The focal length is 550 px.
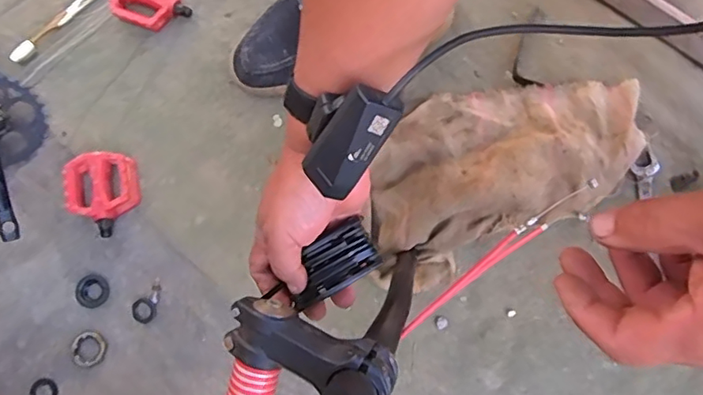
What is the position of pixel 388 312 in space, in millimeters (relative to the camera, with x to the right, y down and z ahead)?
(30, 93, 450)

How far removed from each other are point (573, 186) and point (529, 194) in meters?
0.054

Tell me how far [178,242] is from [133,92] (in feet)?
0.652

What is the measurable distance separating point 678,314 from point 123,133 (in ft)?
2.002

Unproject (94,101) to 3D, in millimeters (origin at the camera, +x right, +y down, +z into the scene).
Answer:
(-312, -117, 674)

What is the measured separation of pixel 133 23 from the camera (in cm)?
67.8

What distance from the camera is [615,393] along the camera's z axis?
578 millimetres

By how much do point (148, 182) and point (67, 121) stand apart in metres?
0.130

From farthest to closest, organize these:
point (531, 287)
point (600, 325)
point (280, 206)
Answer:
point (531, 287) → point (280, 206) → point (600, 325)

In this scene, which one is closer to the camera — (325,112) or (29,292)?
(325,112)

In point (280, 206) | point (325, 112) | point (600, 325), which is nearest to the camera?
point (600, 325)

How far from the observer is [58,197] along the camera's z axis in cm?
63.7

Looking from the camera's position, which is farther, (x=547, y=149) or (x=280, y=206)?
(x=547, y=149)

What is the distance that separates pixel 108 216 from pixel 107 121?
0.128 m

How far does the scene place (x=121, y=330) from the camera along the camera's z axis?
23.73 inches

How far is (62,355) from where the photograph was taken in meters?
0.599

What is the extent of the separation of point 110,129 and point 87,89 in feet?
0.191

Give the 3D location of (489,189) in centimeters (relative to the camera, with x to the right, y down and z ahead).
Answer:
(14.6, -0.8, 58.6)

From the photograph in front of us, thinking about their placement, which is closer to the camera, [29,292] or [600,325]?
[600,325]

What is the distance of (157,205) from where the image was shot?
2.080 feet

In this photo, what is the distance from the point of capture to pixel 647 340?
23.9 centimetres

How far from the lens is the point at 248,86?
65.3 centimetres

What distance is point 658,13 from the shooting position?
0.643m
